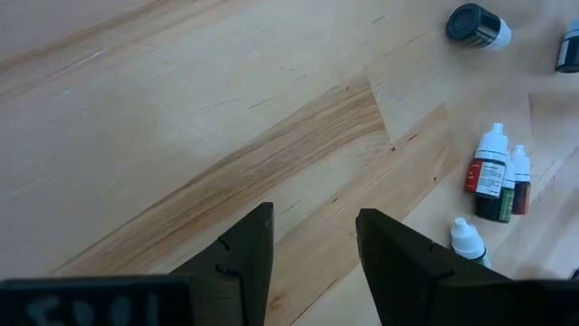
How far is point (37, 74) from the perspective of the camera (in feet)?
0.270

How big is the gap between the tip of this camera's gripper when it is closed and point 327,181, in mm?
31

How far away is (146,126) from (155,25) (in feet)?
0.108

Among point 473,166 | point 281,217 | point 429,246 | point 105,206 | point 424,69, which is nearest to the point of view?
point 429,246

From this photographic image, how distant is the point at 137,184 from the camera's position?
0.323 feet

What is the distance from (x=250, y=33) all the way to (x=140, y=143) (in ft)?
0.186

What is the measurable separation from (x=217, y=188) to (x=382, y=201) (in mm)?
89

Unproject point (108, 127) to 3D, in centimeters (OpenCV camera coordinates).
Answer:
(-5.8, -1.2, 9.2)

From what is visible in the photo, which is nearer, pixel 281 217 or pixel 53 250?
pixel 53 250

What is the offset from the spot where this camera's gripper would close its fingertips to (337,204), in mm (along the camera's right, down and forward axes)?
(12, -1, 33)

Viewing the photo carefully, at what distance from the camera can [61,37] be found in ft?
0.274

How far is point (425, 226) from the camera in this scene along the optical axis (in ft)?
0.584

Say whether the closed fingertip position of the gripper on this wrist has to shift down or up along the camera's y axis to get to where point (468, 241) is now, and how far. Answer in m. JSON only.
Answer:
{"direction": "down", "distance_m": 0.027}

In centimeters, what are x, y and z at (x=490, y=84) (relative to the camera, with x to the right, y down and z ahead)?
(13.2, -5.4, 19.3)

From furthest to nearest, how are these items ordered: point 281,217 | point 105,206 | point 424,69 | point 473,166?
1. point 473,166
2. point 424,69
3. point 281,217
4. point 105,206

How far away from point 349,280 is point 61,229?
0.414ft

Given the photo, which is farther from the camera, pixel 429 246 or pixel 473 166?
pixel 473 166

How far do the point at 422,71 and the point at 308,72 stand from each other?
0.074 m

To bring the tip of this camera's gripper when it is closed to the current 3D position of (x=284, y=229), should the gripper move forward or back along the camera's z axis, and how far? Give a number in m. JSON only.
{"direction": "forward", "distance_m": 0.020}

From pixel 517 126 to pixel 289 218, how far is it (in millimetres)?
198

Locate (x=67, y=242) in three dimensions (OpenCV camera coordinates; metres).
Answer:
(-0.070, 0.024, 0.091)

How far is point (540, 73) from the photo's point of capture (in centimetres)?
22.4

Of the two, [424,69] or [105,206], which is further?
[424,69]

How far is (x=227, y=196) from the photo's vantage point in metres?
0.115

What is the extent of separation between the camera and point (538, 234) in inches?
10.22

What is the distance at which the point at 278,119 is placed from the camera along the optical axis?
121 millimetres

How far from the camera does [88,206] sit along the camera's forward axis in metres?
0.092
